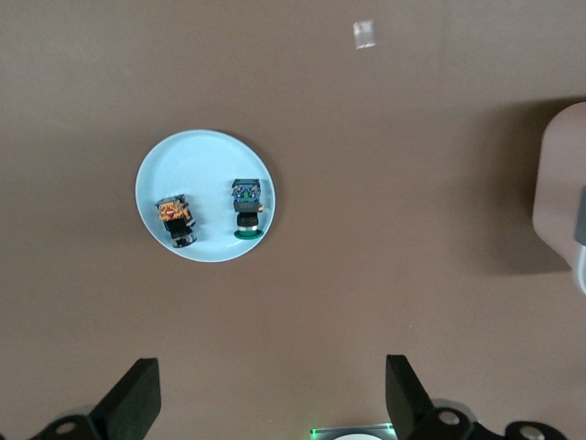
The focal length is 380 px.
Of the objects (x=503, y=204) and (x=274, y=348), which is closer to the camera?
(x=503, y=204)

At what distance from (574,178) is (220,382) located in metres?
0.584

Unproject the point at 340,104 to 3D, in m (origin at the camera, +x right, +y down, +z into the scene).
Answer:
(0.060, -0.147, 0.483)

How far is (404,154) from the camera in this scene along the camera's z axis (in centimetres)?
50.6

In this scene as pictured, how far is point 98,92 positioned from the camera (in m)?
0.482

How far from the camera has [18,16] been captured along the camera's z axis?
45.3 cm

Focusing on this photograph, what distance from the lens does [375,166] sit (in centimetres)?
51.2

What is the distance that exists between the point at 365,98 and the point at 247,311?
1.172 feet

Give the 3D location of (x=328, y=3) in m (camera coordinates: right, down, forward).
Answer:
(0.042, -0.253, 0.443)

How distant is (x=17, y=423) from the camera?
687 millimetres

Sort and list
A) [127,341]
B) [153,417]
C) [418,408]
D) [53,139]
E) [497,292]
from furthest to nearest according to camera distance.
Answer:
1. [127,341]
2. [497,292]
3. [53,139]
4. [153,417]
5. [418,408]

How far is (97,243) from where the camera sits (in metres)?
0.558

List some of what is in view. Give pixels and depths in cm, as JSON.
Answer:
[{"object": "white box", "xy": [584, 216], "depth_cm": 37.9}, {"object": "orange switch", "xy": [175, 220], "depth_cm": 51.3}, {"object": "small white scrap", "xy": [364, 33], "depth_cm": 45.3}, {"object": "green-capped switch", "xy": [245, 207], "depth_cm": 50.4}, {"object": "light blue plate", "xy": [203, 160], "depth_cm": 51.2}]

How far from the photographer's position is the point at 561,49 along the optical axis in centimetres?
45.7

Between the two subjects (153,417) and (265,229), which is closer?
(153,417)

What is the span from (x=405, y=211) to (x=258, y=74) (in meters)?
0.268

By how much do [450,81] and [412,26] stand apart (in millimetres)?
82

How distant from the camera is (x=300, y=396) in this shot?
2.159 feet
